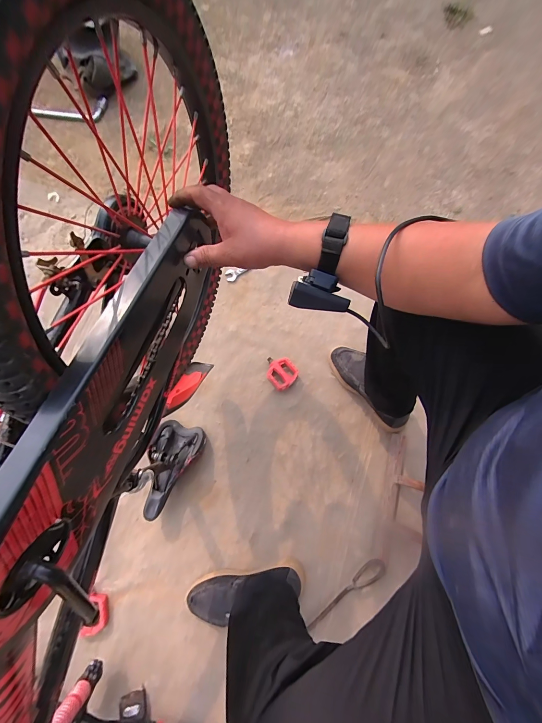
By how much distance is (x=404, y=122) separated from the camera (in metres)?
0.959

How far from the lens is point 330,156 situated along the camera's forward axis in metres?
0.980

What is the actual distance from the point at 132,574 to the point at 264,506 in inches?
13.79

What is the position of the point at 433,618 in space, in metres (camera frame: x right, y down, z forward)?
(0.181, 0.286, 0.305)

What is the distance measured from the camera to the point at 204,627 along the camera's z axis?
0.660 metres

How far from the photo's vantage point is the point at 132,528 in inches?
27.95

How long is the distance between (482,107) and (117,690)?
1.821 metres

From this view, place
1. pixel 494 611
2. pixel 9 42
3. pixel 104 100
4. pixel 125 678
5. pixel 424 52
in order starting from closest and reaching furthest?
pixel 9 42 < pixel 494 611 < pixel 125 678 < pixel 424 52 < pixel 104 100

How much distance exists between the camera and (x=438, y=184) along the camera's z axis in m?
0.901

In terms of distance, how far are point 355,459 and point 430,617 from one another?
0.427 meters

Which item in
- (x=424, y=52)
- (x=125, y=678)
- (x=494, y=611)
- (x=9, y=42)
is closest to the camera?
(x=9, y=42)

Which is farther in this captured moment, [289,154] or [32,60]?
[289,154]

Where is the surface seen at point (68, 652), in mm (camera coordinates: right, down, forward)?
(-317, 458, 451)

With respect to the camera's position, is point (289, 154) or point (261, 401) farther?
point (289, 154)

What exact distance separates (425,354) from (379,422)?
0.351 meters

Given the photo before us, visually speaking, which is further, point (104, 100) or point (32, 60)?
point (104, 100)

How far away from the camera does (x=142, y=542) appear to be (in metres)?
0.711

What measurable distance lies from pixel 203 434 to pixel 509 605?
0.654 meters

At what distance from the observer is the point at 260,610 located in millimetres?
487

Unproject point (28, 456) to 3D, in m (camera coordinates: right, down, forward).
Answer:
(-0.186, 0.074, 0.227)

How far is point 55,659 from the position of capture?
1.419ft

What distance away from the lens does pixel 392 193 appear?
91.4 centimetres

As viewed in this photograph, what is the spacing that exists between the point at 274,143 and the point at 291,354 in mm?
774
